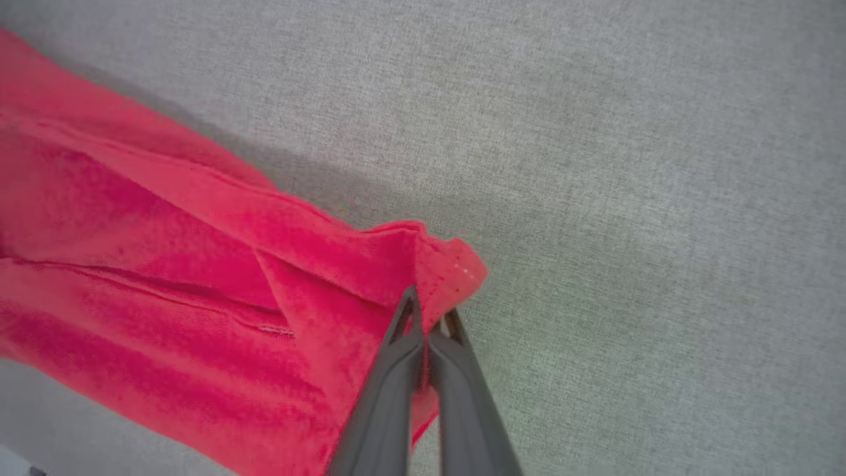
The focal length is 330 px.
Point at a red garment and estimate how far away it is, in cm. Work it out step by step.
Pixel: (198, 298)
Endpoints: (122, 414), (239, 160)
Apparent size = √((239 - 122)² + (414 - 160)²) = 280 px
Physical size ≈ 14.0 cm
Depth = focal length × physical size / apparent size = 330 × 14.0 / 280 = 16.5 cm
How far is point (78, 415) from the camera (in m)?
0.183
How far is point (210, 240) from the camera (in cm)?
14.9
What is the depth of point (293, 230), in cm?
13.2
